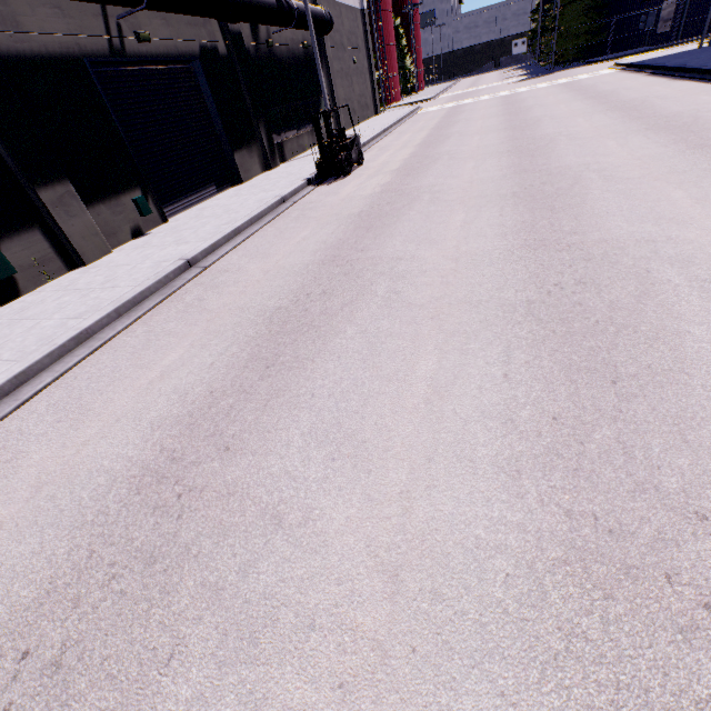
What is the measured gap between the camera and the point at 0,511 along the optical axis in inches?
139

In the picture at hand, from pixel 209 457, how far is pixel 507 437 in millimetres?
2821

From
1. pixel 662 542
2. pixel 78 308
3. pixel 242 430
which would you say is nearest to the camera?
pixel 662 542

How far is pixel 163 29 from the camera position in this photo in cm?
1201

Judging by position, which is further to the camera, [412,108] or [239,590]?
[412,108]

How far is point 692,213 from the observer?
5.64m

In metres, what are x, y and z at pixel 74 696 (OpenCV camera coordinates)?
(-1.73, 2.10, 2.19)

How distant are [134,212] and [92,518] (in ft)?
35.9

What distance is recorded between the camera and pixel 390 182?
37.9ft

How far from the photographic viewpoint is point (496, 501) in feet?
8.62

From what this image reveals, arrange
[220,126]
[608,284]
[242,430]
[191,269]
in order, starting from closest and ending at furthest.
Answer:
[242,430] → [608,284] → [191,269] → [220,126]

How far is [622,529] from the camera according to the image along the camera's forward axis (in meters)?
2.32

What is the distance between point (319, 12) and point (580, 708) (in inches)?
1070

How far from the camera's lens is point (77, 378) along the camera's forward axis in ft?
17.6

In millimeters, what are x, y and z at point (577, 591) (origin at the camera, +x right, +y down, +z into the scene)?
(1313, 1398, 2105)

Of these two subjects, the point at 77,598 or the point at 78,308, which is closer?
the point at 77,598

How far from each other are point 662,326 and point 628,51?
49.5 m

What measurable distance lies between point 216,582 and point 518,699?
1985 millimetres

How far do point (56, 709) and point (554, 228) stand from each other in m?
8.00

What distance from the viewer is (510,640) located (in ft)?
6.53

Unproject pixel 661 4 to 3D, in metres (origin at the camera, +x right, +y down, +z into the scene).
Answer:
(28.33, -32.44, 32.91)

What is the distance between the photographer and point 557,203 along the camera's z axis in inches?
281

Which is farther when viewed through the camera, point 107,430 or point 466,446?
point 107,430
